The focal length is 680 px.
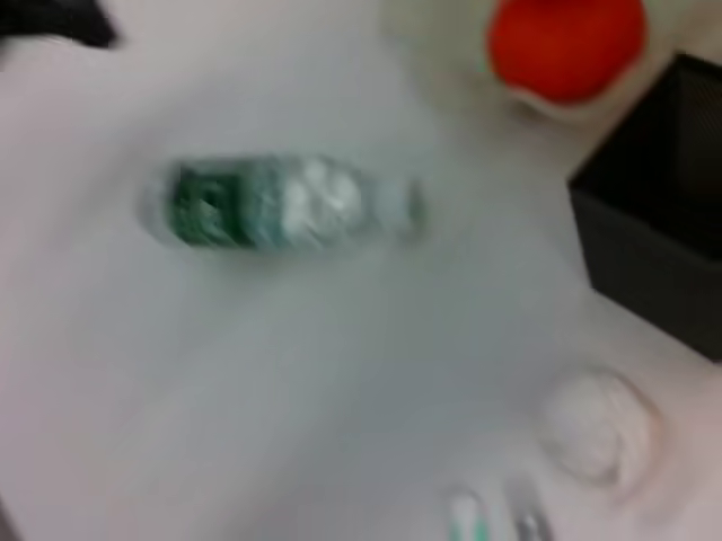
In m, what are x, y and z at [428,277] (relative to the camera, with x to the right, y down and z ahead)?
(0.035, 0.003, 0.401)

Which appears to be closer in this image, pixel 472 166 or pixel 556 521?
pixel 556 521

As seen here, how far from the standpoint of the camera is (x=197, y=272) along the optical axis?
0.47 meters

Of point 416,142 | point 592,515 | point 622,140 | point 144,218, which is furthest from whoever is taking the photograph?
point 144,218

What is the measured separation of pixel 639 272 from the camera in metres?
0.29

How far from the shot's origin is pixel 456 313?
1.259ft

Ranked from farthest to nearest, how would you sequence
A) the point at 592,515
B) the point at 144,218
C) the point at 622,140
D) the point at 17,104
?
the point at 17,104 > the point at 144,218 > the point at 592,515 > the point at 622,140

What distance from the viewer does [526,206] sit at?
15.68 inches

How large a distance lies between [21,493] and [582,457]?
34.9 centimetres

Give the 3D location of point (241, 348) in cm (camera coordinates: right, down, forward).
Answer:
(-7.9, 4.8, 42.9)

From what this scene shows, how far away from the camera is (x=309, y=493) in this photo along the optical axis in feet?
1.22

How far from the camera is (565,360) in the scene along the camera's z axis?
35.0 centimetres

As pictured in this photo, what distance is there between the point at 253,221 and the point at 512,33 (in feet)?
0.60

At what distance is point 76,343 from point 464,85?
12.66 inches

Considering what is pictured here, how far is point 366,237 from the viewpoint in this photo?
431 mm

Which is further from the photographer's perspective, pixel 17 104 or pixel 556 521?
pixel 17 104

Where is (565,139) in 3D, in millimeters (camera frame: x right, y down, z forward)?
(117, -79, 408)

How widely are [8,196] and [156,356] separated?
0.25 m

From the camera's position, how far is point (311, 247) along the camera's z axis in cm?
44.2

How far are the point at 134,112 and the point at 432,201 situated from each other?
0.30m

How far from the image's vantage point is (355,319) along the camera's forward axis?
407 mm

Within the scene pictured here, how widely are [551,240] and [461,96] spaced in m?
0.13

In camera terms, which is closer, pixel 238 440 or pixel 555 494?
pixel 555 494
